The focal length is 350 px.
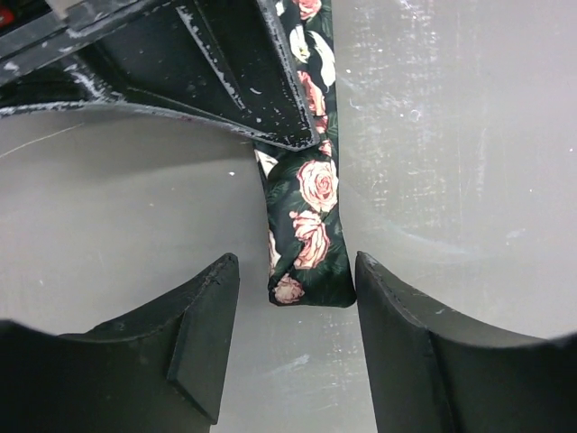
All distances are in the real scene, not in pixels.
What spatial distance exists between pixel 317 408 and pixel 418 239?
104mm

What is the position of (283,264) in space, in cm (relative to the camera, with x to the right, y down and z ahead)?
(-0.4, 1.8, 13.2)

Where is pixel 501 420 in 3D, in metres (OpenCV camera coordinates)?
(0.029, 0.028, 0.049)

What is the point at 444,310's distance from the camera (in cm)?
8.6

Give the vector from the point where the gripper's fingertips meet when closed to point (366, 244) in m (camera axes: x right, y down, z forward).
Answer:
(0.035, -0.006, 0.024)

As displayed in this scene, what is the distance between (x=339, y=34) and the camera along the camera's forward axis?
16.0 centimetres

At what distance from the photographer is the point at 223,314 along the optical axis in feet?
0.40

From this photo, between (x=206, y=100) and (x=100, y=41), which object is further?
(x=206, y=100)

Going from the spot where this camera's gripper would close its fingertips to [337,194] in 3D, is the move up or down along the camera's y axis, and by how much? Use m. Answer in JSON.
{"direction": "up", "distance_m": 0.028}

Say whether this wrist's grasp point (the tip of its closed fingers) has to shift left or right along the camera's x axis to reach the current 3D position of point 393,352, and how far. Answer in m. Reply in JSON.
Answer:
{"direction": "right", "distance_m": 0.025}

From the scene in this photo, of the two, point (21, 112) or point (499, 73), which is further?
point (499, 73)

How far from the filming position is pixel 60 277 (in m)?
0.18

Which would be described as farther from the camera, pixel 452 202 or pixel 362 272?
pixel 452 202

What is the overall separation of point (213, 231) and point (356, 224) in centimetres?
7.1

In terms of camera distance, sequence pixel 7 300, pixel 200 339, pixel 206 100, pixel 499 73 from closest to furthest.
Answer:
1. pixel 200 339
2. pixel 206 100
3. pixel 499 73
4. pixel 7 300

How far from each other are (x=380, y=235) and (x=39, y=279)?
0.18 m

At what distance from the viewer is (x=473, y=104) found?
0.16m

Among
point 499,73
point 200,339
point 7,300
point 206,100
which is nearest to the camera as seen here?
point 200,339

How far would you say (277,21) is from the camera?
0.11 metres

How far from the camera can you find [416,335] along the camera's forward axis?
7.2 centimetres

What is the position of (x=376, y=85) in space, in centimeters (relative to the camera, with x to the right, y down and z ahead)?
(3.9, -6.1, 16.3)

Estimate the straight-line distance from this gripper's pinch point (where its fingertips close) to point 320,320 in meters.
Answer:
0.05

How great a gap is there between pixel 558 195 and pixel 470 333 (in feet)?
0.45

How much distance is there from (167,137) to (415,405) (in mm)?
152

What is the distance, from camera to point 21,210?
180mm

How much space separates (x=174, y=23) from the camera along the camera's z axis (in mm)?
106

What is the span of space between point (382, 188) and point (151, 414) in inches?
5.26
